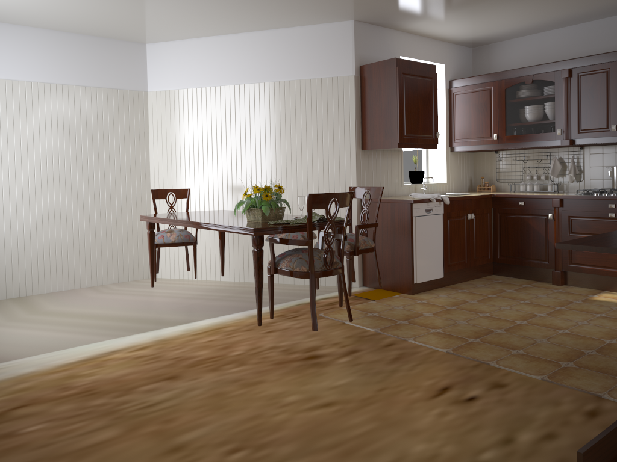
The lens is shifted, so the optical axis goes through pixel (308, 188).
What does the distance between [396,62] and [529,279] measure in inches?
94.3

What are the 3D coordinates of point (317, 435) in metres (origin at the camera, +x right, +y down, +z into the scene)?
(0.03, 0.99, 2.13)

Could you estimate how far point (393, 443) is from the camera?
2.06m

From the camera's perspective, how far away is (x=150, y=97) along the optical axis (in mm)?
5540

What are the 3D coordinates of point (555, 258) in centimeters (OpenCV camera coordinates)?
(222, 63, 478)

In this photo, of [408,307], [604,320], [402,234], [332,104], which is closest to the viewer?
[604,320]

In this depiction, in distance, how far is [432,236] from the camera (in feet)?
15.3

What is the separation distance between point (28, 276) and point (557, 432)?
447 centimetres

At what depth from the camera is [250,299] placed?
4.50 metres

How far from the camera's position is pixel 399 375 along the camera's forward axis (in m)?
2.75

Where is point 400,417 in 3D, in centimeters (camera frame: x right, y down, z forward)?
(39, 98, 228)

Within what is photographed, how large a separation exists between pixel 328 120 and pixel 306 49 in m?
0.72

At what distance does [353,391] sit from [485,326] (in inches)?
54.8

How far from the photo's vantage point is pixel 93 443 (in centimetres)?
211

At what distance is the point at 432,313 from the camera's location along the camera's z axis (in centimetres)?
392

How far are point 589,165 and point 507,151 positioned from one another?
34.2 inches

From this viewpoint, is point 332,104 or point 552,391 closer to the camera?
point 552,391

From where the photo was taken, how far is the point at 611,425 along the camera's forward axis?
1861 millimetres

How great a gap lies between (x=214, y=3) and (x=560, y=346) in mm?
3510

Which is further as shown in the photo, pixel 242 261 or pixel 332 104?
pixel 242 261

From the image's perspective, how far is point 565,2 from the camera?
448 cm

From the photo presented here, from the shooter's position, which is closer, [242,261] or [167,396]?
[167,396]

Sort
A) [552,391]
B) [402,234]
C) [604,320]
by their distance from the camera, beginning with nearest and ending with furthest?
[552,391]
[604,320]
[402,234]
